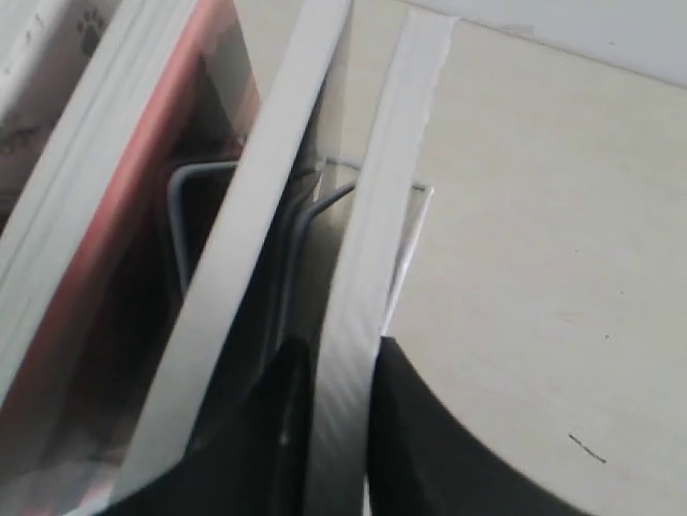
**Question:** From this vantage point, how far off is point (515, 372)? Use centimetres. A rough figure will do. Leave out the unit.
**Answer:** 30

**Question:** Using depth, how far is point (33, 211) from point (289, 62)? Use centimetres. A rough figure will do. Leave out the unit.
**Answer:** 6

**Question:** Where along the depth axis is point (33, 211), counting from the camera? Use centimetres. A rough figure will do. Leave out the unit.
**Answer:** 11

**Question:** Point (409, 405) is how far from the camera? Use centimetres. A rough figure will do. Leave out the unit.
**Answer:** 9

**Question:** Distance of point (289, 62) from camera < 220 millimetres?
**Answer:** yes

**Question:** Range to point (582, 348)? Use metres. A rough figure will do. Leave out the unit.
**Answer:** 0.30

